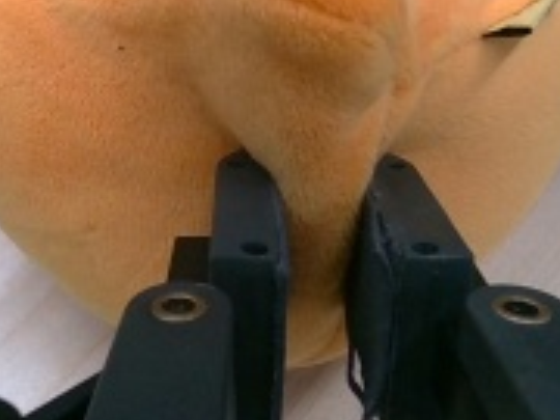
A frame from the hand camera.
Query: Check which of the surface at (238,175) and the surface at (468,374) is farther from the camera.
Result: surface at (238,175)
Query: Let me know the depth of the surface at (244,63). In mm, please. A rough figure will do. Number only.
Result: 85
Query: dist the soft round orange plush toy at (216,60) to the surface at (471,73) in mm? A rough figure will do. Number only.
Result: 42
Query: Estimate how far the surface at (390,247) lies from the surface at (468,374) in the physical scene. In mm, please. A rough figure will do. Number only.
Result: 17
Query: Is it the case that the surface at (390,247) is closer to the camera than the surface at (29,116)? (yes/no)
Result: yes
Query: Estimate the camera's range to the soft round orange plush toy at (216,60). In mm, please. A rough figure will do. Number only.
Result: 88
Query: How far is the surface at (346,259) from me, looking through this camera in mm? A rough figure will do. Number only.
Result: 99
